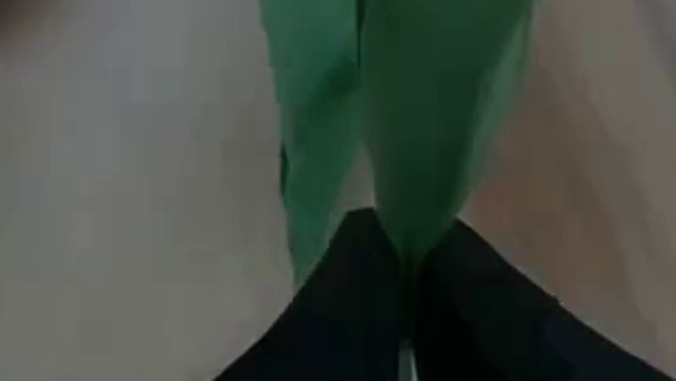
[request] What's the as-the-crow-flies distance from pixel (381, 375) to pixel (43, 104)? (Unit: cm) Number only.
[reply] 11.4
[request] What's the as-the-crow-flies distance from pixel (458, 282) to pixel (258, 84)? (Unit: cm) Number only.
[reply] 7.7
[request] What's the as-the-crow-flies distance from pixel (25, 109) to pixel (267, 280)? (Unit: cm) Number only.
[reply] 6.2
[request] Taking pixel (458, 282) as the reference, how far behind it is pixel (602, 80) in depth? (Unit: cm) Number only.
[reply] 5.6
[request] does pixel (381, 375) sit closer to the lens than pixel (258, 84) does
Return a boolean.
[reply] True
